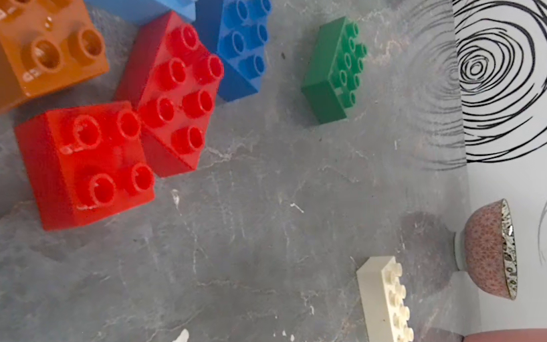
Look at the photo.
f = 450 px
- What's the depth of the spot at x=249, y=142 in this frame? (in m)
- Around 0.235 m
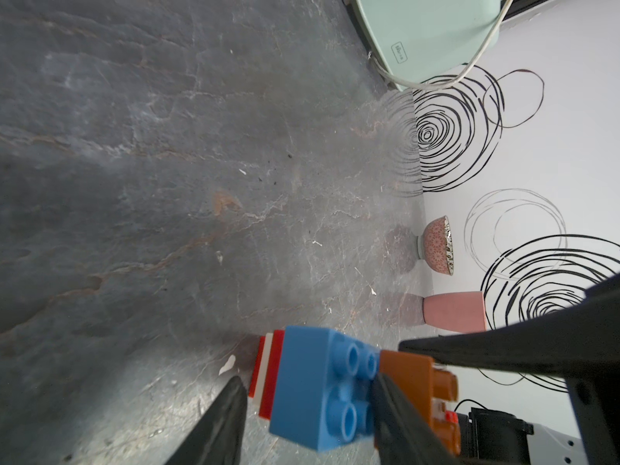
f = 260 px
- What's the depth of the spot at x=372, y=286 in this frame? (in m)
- Around 0.322 m
